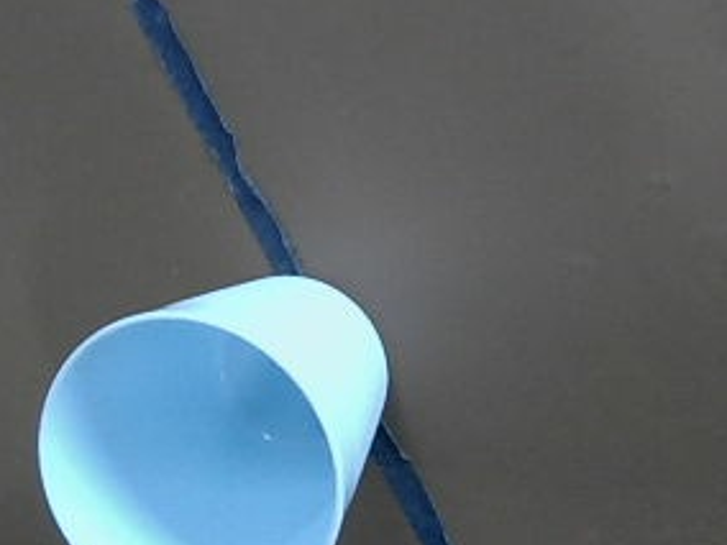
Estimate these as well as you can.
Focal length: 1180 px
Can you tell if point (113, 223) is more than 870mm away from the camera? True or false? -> False.
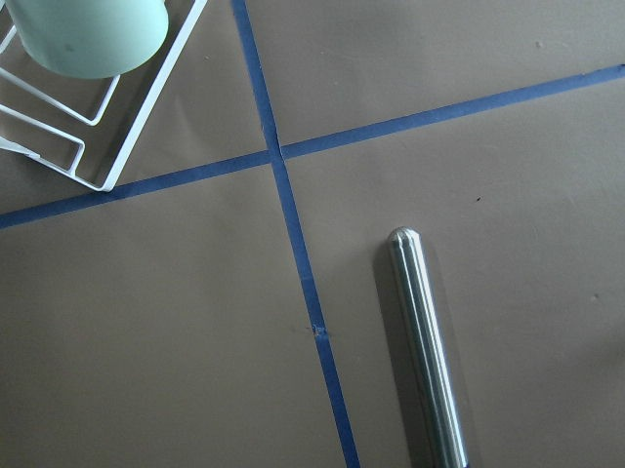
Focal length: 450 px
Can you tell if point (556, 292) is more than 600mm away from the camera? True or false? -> False.
